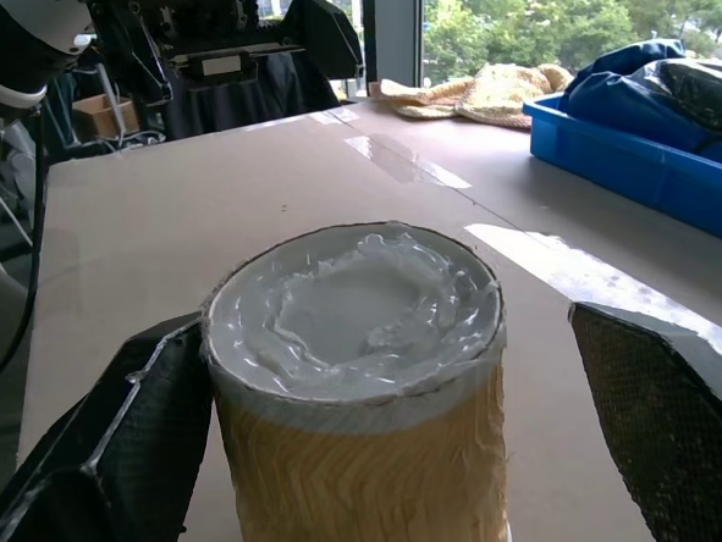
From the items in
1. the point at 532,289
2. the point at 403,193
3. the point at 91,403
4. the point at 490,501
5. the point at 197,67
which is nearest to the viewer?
the point at 91,403

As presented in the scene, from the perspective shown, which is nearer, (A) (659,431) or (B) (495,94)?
(A) (659,431)

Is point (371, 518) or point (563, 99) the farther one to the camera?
point (563, 99)

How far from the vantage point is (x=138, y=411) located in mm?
65

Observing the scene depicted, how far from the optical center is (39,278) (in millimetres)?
404

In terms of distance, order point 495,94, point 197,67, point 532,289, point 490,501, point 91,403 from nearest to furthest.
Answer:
1. point 91,403
2. point 490,501
3. point 197,67
4. point 532,289
5. point 495,94

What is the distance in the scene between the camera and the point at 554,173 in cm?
50.3

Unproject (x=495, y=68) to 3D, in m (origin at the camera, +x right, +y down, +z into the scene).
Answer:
(0.188, -0.283, 0.673)

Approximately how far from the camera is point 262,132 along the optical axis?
66.8 cm

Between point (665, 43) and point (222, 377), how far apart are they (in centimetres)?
53.2

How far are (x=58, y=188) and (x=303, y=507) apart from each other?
61.0 cm

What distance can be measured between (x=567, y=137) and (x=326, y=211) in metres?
0.252

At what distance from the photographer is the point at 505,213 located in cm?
44.6

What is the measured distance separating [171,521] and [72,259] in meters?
0.423

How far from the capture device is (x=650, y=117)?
420mm

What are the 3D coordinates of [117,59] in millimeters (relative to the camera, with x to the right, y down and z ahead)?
(-94, -82, 183)

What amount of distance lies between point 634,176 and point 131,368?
18.51 inches

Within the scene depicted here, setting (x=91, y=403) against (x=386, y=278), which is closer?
(x=91, y=403)

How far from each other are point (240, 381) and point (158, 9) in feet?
0.660

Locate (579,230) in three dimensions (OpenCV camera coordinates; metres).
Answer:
(0.187, -0.035, 0.415)

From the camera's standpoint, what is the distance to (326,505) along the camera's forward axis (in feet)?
0.245

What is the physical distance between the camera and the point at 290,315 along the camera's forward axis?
0.087m

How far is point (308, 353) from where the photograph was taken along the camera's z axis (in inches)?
3.11
